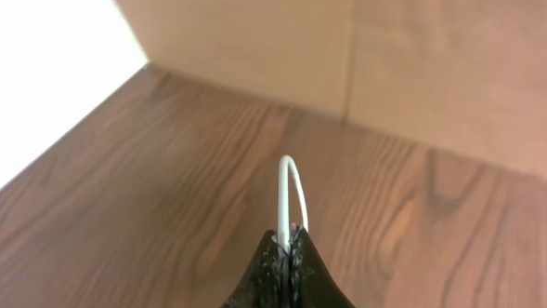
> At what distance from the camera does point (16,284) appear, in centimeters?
35.4 centimeters
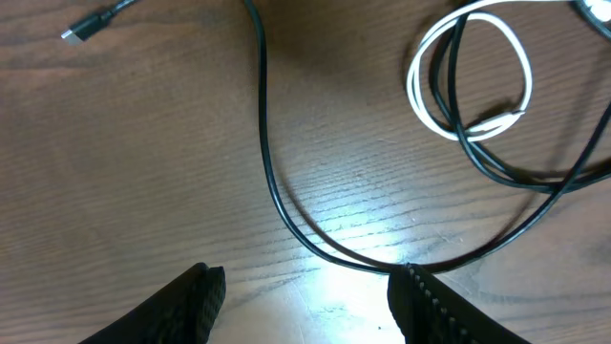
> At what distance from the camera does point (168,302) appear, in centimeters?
6.9 centimeters
